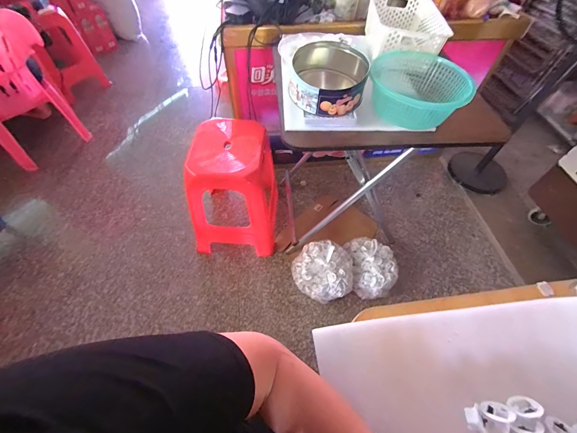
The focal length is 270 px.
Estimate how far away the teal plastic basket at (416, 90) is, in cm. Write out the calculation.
Edges: (372, 90), (476, 90)
True span ≈ 25.8 cm
Span in pixels = 476 - 372 = 104 px
Distance = focal length * true span / span in pixels = 270 * 25.8 / 104 = 67.0 cm
